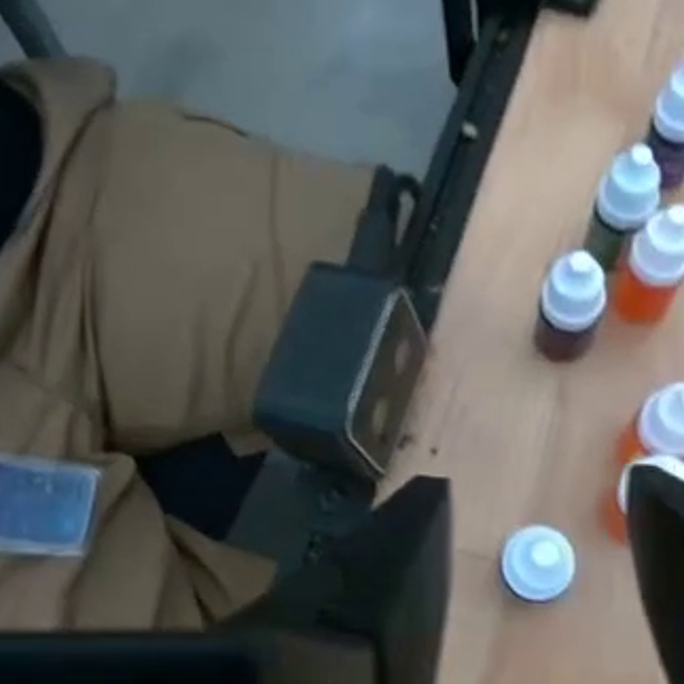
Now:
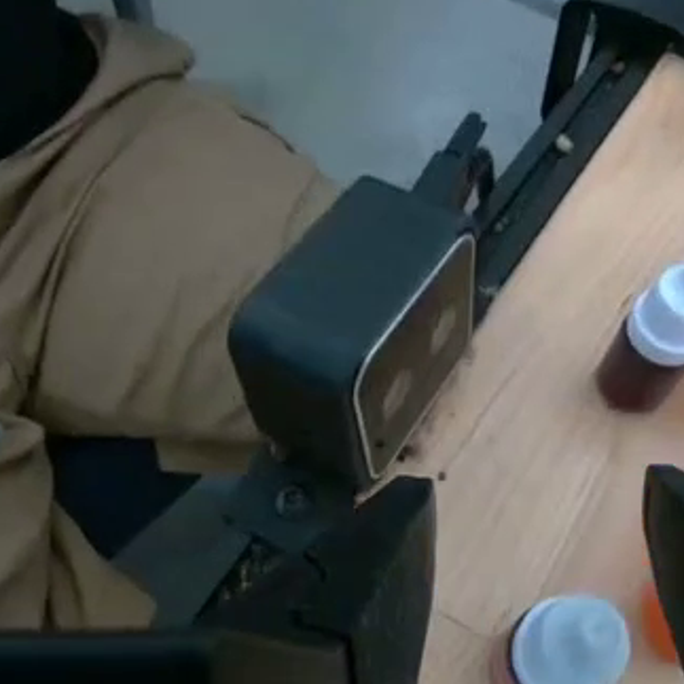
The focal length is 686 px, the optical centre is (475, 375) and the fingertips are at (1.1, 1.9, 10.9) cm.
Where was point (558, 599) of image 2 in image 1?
[528, 531]
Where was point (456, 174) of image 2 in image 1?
[381, 228]
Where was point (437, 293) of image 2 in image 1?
[388, 339]
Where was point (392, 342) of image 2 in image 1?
[366, 390]
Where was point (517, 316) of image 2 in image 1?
[463, 303]
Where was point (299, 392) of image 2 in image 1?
[313, 441]
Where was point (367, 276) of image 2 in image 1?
[336, 349]
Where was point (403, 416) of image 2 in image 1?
[391, 424]
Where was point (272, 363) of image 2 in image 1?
[289, 427]
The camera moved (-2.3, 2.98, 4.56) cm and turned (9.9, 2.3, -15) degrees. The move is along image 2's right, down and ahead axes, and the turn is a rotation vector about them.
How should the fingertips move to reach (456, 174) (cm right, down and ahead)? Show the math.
In image 1: (381, 228)
Lens distortion: small
Without the rotation = (381, 228) rotated by (-9.9, -2.3, 15) degrees = (381, 325)
Parallax in y = 325 − 174 = 151 px
Pixels from centre = 325 − 375 = -50 px
Depth = (focal length × move down − pixels from centre × move ahead) / parallax = (686 × 2.98 − (-50) × 4.56) / 151 = (2044.28 − (-228)) / 151 = 2272.28 / 151 = 15.0 cm
Right of the camera = (x − centre x) × depth / focal length = (456 − 475) × 15.0 / 686 = -0.4 cm
Down from the camera = (y − centre y) × depth / focal length = (174 − 375) × 15.0 / 686 = -4.4 cm
Offset = (right, down, depth) − fingertips = (-0.4, -4.4, 15.0) − (1.1, 1.9, 10.9) = (-1.5, -6.3, 4.1) cm
Between the fingers? no
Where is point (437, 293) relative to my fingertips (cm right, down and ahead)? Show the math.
In image 1: (388, 339)
Lens distortion: small
Without the rotation = (388, 339) rotated by (-9.9, -2.3, 15) degrees = (357, 432)
Parallax in y = 432 − 293 = 139 px
Pixels from centre = 432 − 375 = 57 px
Depth = (focal length × move down − pixels from centre × move ahead) / parallax = (686 × 2.98 − 57 × 4.56) / 139 = (2044.28 − 259.92) / 139 = 1784.36 / 139 = 12.8 cm
Right of the camera = (x − centre x) × depth / focal length = (437 − 475) × 12.8 / 686 = -0.7 cm
Down from the camera = (y − centre y) × depth / focal length = (293 − 375) × 12.8 / 686 = -1.5 cm
Offset = (right, down, depth) − fingertips = (-0.7, -1.5, 12.8) − (1.1, 1.9, 10.9) = (-1.8, -3.4, 1.9) cm
Between the fingers? no
